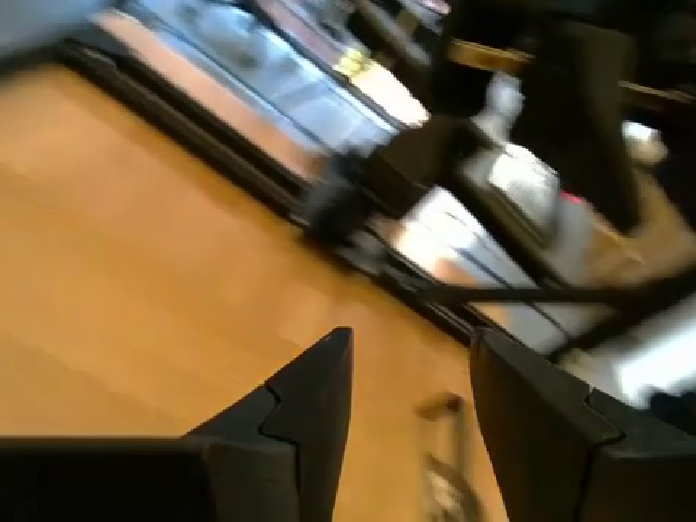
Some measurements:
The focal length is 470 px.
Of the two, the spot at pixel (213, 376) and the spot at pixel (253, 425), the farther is the spot at pixel (213, 376).
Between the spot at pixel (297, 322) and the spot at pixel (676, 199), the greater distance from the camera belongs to the spot at pixel (297, 322).
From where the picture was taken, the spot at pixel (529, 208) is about 1.01 meters away.
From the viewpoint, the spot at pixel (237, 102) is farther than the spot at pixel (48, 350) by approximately 0.48 meters.
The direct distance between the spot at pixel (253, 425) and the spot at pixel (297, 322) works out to 0.45 meters.
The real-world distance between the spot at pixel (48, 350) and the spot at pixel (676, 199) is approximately 0.29 meters.
